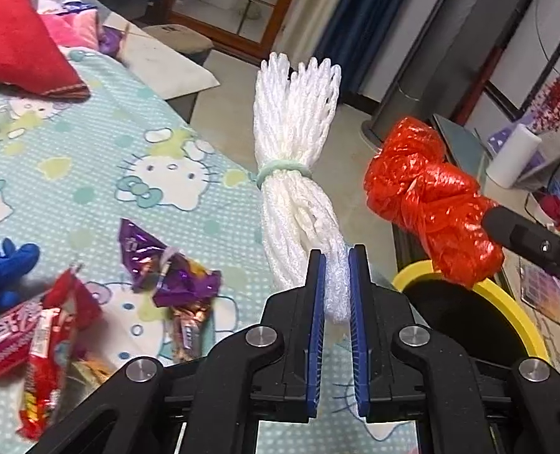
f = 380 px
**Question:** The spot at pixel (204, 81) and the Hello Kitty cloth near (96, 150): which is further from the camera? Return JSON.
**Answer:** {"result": "spot at pixel (204, 81)"}

